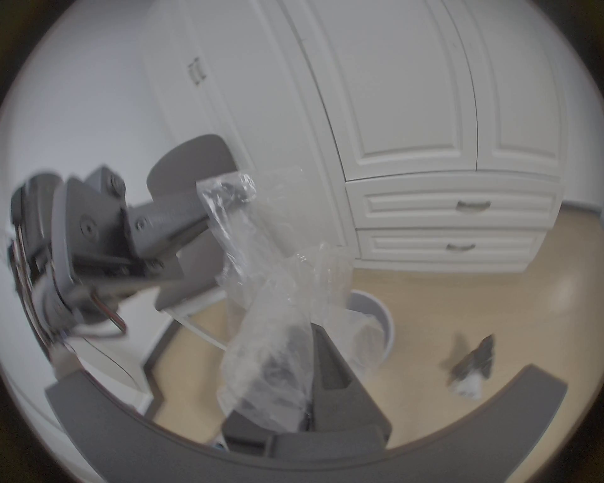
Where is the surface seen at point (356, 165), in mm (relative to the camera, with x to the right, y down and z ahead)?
(164, -228, 448)

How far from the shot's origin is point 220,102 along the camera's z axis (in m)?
0.444

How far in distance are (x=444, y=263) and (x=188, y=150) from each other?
1.110 metres

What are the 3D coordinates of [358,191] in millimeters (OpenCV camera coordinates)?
(180, -161, 492)

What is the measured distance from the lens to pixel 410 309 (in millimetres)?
520

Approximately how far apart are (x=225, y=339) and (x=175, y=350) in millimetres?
447

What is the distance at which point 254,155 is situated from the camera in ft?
1.835

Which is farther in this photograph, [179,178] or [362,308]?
[179,178]

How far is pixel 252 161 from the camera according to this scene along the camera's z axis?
584 millimetres

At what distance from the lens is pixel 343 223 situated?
61.6cm

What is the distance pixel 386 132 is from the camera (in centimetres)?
35.1

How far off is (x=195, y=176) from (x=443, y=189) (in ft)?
2.775

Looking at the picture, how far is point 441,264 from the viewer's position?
542mm

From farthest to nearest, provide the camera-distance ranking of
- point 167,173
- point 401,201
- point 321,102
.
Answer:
point 167,173, point 401,201, point 321,102

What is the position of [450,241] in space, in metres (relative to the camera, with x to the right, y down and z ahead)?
(0.528, -0.002, 0.455)

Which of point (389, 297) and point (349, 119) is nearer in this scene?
point (349, 119)

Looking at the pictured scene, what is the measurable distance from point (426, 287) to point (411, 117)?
604 mm

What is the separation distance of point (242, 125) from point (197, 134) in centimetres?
28.3

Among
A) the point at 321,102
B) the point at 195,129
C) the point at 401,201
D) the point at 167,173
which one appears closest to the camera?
the point at 321,102

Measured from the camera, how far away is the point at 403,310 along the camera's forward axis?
53.1 cm

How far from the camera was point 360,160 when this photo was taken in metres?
0.434

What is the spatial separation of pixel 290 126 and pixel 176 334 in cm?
131.7

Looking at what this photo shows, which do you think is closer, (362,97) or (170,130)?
(362,97)
